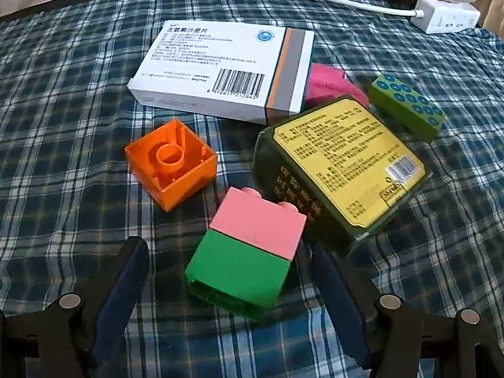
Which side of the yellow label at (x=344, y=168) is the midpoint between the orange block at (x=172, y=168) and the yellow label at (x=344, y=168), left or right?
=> left
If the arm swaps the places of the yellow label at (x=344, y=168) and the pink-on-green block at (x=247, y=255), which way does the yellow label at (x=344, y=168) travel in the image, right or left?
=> left
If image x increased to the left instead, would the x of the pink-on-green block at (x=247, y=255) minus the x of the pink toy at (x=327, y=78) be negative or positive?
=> positive
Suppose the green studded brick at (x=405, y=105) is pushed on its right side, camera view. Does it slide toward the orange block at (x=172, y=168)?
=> yes
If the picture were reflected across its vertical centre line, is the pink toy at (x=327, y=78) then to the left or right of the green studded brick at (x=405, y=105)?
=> right
